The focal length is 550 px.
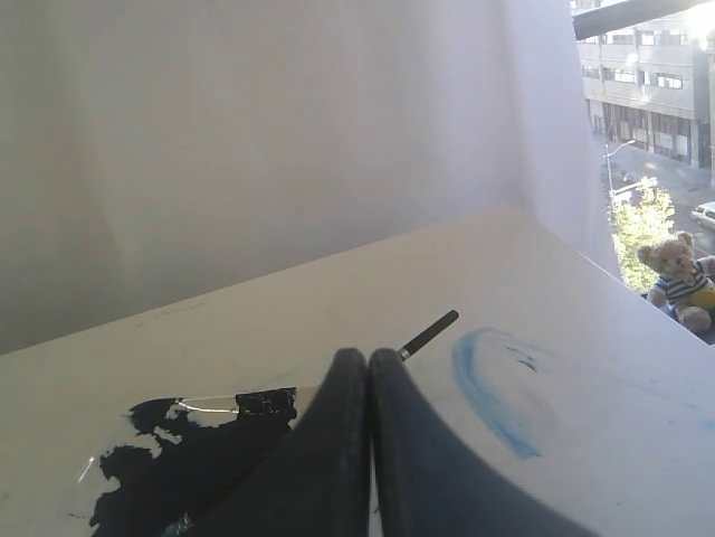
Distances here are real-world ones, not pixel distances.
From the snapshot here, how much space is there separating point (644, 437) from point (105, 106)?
0.710m

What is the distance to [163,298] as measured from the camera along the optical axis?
32.94 inches

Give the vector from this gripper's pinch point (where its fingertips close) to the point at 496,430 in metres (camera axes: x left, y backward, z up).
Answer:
(-0.096, -0.267, -0.096)

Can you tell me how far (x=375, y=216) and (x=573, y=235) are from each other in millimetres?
303

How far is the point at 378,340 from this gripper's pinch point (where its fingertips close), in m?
0.418

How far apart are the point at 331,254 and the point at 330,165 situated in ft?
0.452

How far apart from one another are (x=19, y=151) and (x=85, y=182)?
0.296ft

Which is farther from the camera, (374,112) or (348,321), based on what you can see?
(374,112)

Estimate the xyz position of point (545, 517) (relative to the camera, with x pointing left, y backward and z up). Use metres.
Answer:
(-0.021, -0.061, -0.030)

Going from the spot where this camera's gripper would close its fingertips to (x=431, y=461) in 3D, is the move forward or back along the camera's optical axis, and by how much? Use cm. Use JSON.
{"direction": "back", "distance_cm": 4.5}

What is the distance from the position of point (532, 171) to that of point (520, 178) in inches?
0.77

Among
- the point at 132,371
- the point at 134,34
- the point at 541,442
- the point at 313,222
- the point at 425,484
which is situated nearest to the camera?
the point at 425,484

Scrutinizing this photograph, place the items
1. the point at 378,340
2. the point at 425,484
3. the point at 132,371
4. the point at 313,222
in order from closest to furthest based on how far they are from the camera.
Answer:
the point at 425,484 → the point at 378,340 → the point at 132,371 → the point at 313,222

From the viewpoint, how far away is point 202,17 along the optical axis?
705 millimetres

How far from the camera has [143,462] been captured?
1.460 ft

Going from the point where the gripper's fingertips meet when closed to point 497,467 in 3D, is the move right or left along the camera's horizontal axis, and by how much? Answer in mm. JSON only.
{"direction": "right", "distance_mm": 89}

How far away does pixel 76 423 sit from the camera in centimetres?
54.0

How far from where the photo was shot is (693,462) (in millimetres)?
323

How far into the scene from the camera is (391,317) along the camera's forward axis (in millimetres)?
566

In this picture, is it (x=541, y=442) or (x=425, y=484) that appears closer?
(x=425, y=484)

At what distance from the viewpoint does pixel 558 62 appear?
750 millimetres

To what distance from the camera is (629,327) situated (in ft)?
1.480

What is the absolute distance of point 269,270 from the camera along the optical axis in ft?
2.745

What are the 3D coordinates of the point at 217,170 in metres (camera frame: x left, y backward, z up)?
(0.195, -0.774, 0.104)

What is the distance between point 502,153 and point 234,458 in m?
0.559

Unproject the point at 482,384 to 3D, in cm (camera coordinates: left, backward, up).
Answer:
(-9.9, -43.5, -11.0)

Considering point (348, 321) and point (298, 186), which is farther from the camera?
point (298, 186)
